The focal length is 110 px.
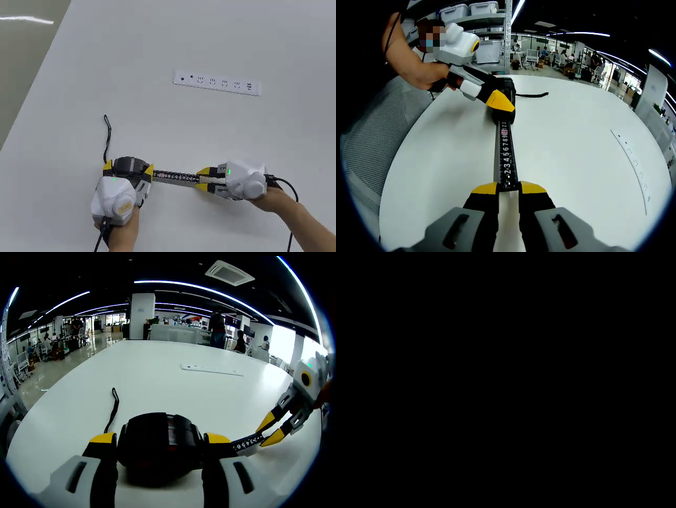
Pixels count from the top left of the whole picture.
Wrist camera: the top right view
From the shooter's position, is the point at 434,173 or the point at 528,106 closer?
the point at 434,173

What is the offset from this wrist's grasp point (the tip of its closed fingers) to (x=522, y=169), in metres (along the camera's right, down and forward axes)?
(0.015, -0.003, 0.034)

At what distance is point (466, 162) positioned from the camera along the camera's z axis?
0.163 metres

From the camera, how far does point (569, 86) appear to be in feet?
1.535

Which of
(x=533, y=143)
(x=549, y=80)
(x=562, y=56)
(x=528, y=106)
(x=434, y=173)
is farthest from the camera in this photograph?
(x=562, y=56)

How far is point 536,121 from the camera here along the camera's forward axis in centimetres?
24.4

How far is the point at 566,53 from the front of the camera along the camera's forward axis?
4093mm

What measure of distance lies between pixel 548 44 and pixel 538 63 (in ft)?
6.245

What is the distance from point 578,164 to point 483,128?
0.194 metres

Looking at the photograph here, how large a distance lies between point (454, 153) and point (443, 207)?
0.096 m

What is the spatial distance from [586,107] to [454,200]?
0.449 meters

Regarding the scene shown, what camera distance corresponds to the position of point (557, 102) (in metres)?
0.326

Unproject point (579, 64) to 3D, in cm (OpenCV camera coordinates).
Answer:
(295.6, -275.4, 340.1)

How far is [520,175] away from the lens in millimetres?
151

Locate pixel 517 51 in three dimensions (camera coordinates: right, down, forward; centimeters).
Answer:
(31.6, -308.5, 358.5)

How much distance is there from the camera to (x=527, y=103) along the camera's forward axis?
0.309m

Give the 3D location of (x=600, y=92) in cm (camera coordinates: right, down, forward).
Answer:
(58.7, -23.8, 50.8)

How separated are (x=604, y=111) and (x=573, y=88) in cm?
20.5

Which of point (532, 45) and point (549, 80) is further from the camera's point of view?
point (532, 45)

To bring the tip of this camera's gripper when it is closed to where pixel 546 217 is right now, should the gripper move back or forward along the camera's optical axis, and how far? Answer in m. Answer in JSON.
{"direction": "back", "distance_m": 0.077}

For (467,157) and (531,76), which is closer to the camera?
(467,157)

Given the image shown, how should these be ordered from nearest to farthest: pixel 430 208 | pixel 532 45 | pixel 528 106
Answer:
pixel 430 208, pixel 528 106, pixel 532 45

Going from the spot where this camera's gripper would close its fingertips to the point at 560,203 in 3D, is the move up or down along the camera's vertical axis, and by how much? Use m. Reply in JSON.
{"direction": "down", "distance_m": 0.039}

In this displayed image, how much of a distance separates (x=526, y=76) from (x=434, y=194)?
1.960 ft

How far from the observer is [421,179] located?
12.6 cm

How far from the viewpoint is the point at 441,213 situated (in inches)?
3.75

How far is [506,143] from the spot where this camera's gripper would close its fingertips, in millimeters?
61
